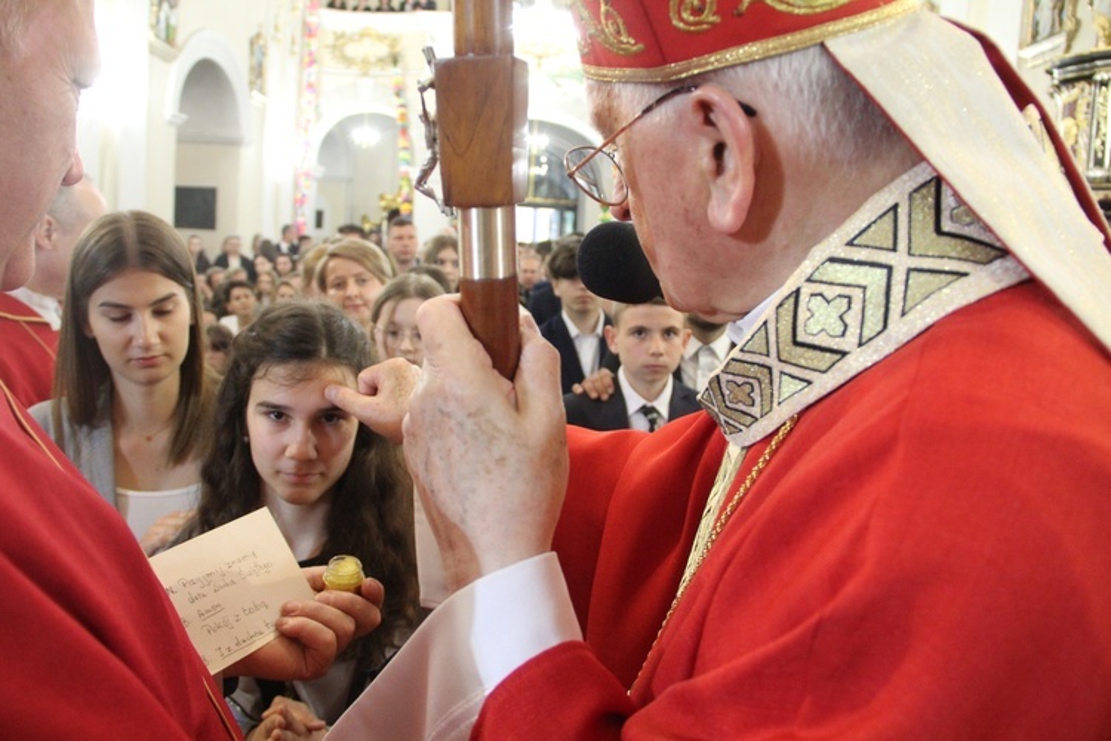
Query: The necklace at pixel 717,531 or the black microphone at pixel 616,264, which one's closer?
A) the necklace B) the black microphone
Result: A)
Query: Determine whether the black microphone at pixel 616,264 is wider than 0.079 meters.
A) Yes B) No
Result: B)
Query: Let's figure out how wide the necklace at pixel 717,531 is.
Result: 0.006 meters
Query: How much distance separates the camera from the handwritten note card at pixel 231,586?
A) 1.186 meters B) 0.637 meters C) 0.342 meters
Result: A)
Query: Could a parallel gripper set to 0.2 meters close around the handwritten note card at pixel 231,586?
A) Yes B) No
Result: A)
